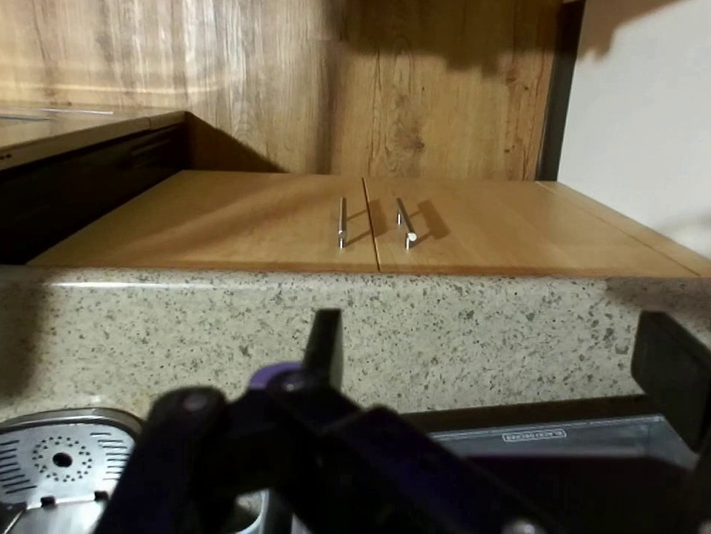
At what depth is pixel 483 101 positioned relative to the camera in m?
1.329

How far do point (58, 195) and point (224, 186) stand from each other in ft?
1.338

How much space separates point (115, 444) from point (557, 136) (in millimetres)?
1194

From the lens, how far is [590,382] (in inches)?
23.31

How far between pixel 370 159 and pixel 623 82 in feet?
1.970

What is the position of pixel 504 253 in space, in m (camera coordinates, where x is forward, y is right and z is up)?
(0.733, 0.204, 0.019)

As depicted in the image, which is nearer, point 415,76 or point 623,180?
point 623,180

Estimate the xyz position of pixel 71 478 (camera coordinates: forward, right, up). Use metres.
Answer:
(0.583, -0.295, -0.220)

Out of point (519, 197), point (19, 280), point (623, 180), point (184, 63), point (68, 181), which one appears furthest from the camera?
point (184, 63)

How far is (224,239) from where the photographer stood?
749 millimetres

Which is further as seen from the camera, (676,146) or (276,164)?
(276,164)

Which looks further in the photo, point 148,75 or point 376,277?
point 148,75

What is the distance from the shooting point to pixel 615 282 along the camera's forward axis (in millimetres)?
565

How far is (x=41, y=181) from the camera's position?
69.3 centimetres

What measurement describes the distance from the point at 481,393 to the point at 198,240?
42.0 centimetres

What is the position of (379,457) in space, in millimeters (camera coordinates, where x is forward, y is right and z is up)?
(86, 4, -30)

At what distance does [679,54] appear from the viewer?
2.744ft

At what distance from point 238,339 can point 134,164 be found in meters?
0.581

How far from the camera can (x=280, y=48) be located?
127.2cm

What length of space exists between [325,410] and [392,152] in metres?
1.309

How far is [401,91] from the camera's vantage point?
4.316ft

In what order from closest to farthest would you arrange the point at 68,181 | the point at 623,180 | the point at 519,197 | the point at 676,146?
the point at 68,181 < the point at 676,146 < the point at 623,180 < the point at 519,197

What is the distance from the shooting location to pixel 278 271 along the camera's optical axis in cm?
55.2
